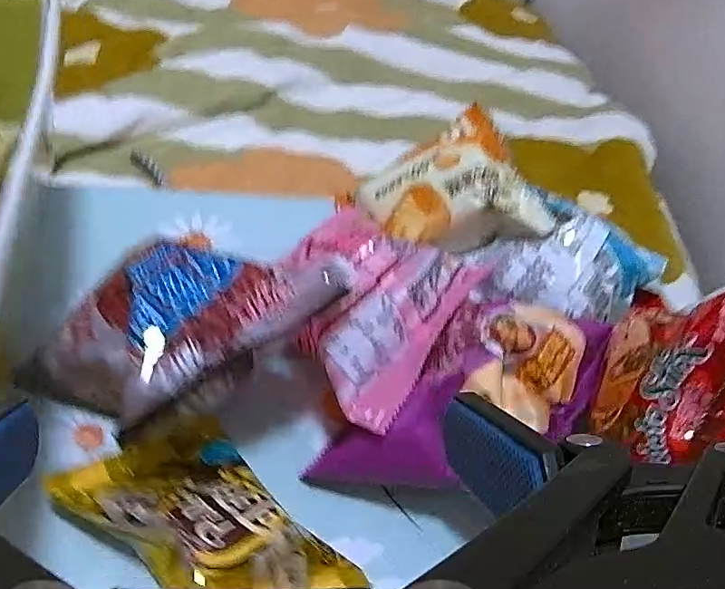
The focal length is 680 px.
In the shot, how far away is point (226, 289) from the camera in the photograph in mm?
276

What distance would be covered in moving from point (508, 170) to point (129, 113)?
492mm

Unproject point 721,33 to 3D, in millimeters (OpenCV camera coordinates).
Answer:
(618, -409, 949)

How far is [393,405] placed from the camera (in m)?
0.30

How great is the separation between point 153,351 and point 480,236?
7.87 inches

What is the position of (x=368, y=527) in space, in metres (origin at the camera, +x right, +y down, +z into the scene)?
(0.006, 0.111, 0.310)

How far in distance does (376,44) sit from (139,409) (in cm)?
84.2

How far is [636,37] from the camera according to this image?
1.16m

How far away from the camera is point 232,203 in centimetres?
42.3

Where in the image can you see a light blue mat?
[109,237]

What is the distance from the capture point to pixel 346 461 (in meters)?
0.30

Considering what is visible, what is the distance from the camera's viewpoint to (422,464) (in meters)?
0.29

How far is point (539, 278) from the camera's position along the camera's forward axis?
14.49 inches

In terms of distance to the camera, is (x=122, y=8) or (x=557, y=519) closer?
(x=557, y=519)

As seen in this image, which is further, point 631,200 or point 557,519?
point 631,200

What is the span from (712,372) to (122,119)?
2.149 feet

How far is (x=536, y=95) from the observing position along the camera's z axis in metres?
0.99

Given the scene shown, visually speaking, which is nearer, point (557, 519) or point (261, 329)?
point (557, 519)
